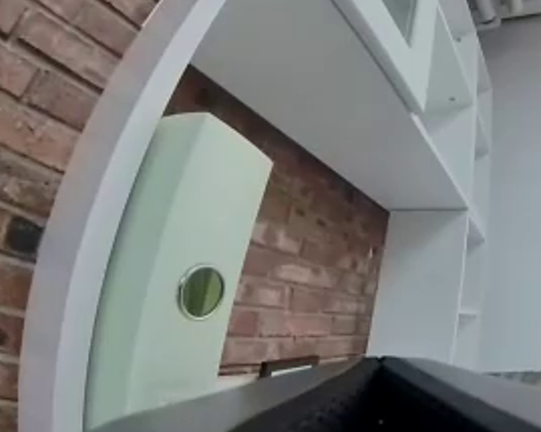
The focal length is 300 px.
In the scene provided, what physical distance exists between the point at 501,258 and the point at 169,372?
1.283m

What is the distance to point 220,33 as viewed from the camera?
1.159 ft

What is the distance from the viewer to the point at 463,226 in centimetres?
63.5

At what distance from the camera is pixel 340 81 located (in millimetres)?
370

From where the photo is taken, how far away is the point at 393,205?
776mm

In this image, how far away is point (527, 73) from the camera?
3.584 feet

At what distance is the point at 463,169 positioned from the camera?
26.10 inches

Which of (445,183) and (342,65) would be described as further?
(445,183)

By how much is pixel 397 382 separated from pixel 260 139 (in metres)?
0.557

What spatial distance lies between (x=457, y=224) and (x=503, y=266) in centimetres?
59.5

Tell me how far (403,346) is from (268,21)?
72.3cm

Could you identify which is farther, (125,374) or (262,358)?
(262,358)

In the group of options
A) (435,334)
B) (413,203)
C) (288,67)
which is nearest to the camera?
(288,67)

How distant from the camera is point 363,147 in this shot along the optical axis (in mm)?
522

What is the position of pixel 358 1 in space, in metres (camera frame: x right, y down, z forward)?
(0.073, -0.215, 0.256)

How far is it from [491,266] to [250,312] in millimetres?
1013

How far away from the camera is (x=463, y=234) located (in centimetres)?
62.9

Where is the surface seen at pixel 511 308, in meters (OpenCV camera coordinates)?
(0.907, 0.382, 0.895)

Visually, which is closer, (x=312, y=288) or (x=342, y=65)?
(x=342, y=65)

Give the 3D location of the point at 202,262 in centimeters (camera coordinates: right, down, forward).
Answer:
(-3.5, 2.3, 16.1)

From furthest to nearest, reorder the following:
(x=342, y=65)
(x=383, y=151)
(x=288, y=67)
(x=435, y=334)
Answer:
(x=435, y=334)
(x=383, y=151)
(x=288, y=67)
(x=342, y=65)

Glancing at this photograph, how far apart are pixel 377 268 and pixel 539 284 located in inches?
27.19

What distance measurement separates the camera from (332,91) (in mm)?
397
